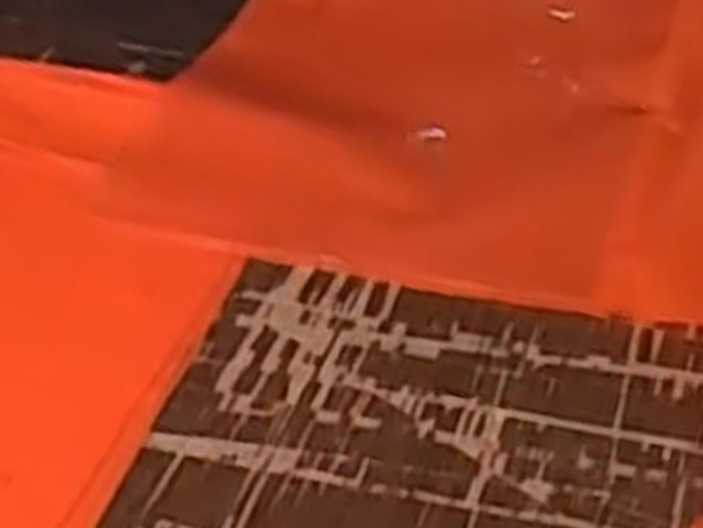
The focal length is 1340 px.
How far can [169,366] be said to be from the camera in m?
0.53

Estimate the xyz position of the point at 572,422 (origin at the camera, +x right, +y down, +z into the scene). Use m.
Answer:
(0.082, 0.059, 0.492)

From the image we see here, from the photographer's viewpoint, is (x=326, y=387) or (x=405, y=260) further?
(x=405, y=260)

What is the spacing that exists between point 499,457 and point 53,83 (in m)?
0.30

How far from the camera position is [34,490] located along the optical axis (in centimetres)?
47.8

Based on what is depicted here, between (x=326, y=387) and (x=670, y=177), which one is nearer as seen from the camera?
(x=326, y=387)

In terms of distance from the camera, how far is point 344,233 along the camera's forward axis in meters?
0.60

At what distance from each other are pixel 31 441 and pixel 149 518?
5.8 cm

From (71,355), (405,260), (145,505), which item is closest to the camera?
(145,505)

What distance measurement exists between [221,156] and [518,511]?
0.25 metres

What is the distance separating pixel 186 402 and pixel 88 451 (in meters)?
0.04

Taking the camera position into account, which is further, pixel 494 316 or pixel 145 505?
pixel 494 316

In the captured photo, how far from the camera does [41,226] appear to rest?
0.59 meters

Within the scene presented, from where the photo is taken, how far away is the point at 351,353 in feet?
1.73

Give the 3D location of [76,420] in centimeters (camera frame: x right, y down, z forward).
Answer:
(-9.6, 5.7, 50.0)

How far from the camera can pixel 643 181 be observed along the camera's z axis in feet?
2.01

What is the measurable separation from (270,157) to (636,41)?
206 mm

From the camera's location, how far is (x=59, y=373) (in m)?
0.52

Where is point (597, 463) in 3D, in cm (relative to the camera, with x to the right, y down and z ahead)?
(8.8, 7.1, 47.3)

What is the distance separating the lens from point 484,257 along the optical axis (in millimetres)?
581

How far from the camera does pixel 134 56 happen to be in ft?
2.35

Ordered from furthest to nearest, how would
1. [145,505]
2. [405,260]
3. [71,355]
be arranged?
[405,260]
[71,355]
[145,505]

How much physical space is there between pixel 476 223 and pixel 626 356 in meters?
0.11
